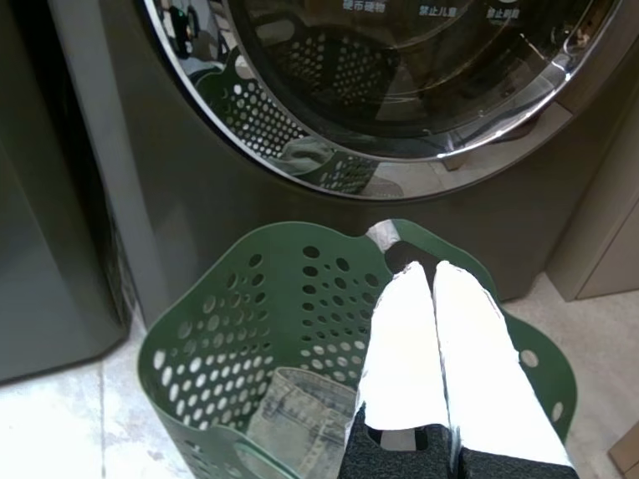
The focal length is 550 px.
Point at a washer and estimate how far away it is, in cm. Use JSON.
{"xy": [340, 114], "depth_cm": 58.6}
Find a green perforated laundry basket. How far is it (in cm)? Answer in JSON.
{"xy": [273, 312], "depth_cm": 69.5}
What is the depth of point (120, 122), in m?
0.53
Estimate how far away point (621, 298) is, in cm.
108.7
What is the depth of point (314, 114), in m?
0.57
